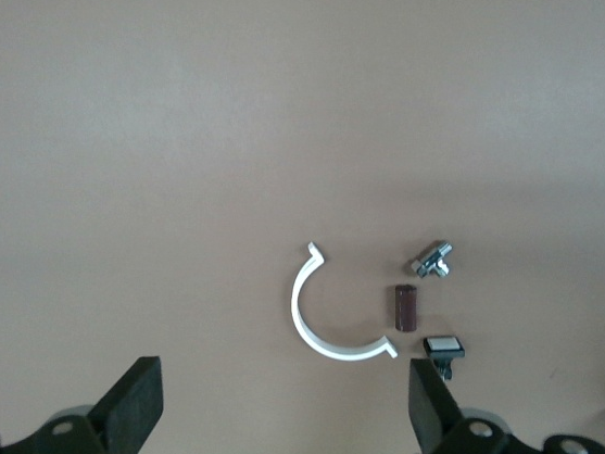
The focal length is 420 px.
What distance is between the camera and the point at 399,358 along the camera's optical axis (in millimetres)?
616

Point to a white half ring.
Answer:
(299, 316)

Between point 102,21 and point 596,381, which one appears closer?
point 102,21

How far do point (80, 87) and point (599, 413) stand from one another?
878mm

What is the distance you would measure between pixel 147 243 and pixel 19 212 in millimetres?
182

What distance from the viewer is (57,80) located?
0.552 metres

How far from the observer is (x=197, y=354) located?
0.622 meters

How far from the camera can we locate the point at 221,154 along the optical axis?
1.855ft

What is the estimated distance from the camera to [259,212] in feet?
1.901

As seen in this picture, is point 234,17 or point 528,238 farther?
point 528,238

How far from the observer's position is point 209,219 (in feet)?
1.914

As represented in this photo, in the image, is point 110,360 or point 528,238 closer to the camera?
point 528,238

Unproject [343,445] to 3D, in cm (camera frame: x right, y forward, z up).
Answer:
(6.4, 64.5, -33.6)

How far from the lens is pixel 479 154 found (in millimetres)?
557

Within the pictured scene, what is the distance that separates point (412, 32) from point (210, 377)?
1.826 feet

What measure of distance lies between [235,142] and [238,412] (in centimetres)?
39.9

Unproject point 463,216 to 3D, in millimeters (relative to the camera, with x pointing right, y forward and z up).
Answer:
(222, 574, 14)

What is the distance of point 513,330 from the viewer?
0.604 metres
